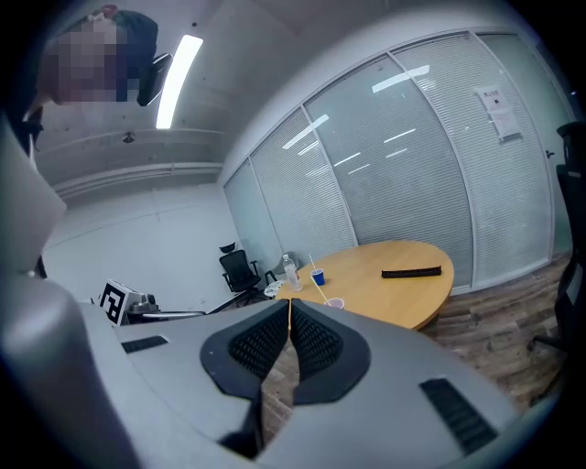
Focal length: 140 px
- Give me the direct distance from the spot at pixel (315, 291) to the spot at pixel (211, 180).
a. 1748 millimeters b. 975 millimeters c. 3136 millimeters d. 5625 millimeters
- c.
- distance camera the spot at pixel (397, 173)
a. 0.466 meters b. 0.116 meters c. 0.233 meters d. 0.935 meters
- d.
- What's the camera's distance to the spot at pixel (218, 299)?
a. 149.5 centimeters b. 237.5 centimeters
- b.
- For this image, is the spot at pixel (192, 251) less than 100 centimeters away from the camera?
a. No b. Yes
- a.
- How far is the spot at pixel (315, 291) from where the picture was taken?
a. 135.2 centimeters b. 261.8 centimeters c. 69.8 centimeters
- c.
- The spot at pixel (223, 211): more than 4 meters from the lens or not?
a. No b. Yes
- a.
